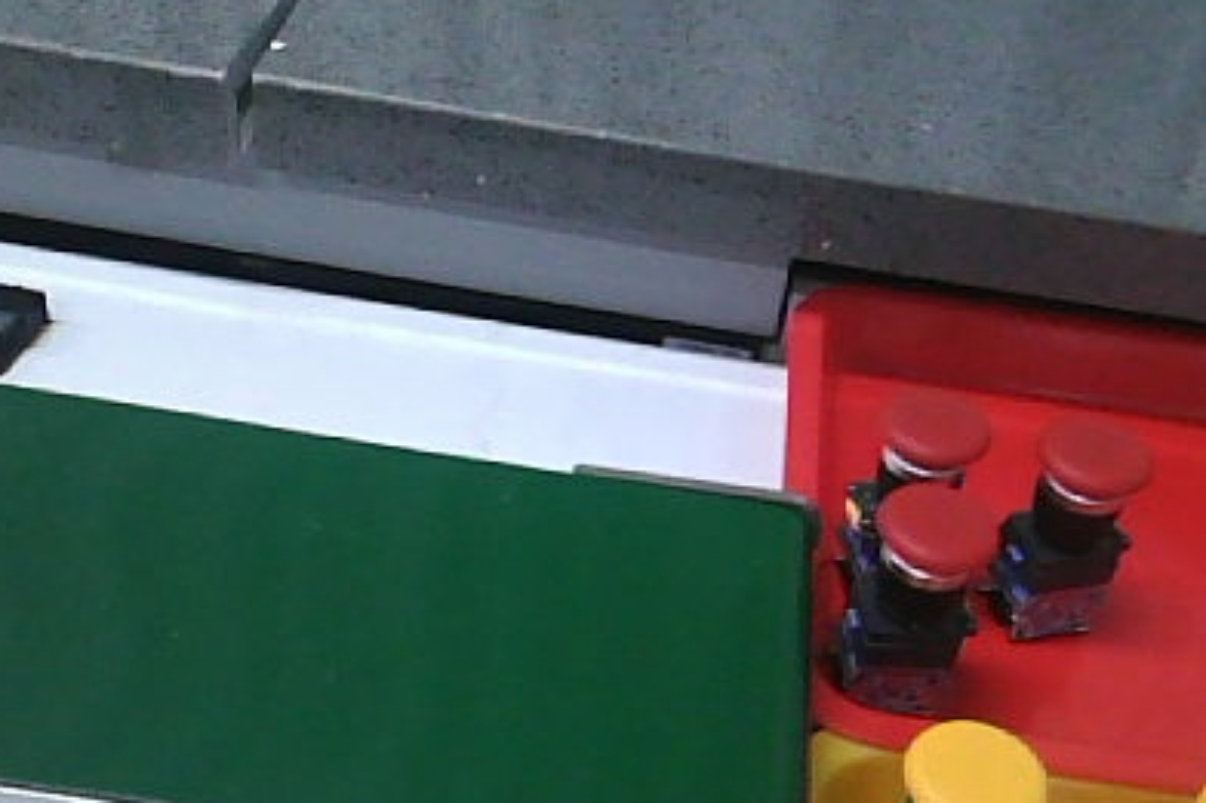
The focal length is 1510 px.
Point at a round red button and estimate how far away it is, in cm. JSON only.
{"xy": [1096, 459], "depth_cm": 49.3}
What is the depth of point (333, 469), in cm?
46.3
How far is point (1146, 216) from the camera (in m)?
0.574
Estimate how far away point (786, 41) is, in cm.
64.9
